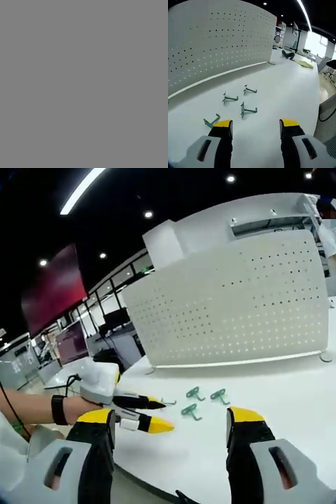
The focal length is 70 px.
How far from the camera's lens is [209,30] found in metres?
0.183

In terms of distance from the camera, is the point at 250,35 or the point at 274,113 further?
the point at 250,35

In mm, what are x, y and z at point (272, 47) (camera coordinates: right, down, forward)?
(145, -270, 483)

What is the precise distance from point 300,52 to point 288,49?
106.8 cm

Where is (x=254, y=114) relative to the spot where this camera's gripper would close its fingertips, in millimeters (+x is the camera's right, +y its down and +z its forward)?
(5, 26, 56)

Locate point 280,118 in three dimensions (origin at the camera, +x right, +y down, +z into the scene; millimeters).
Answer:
(75, 91, 173)

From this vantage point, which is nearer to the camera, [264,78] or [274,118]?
[274,118]

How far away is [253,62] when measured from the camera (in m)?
0.437

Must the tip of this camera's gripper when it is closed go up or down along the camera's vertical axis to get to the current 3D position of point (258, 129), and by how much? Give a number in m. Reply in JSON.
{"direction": "down", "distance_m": 0.051}

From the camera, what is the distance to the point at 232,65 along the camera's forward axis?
13.68 inches

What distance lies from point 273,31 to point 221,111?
0.539 meters

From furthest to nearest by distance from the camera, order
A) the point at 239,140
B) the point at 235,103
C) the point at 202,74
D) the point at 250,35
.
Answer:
the point at 250,35, the point at 202,74, the point at 235,103, the point at 239,140

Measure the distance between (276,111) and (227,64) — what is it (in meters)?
0.283

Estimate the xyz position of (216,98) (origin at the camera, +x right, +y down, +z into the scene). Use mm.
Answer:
(-110, 46, 210)

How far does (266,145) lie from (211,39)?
0.365 meters

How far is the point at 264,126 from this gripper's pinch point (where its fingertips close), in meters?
0.061

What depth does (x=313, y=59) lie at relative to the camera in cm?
219.2

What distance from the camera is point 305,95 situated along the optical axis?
25.2 cm

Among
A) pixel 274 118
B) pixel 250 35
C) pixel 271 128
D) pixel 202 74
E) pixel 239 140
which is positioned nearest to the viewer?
pixel 239 140

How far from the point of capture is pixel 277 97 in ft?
0.780

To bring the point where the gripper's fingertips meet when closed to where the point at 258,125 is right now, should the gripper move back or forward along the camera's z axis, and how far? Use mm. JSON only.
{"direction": "forward", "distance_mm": 31}

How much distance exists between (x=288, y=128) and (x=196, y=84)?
34.2cm

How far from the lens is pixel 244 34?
295mm

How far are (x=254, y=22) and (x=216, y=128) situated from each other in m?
0.428

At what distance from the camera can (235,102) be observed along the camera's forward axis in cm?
20.9

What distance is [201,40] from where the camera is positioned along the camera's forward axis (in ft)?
0.612

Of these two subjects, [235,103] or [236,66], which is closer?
[235,103]
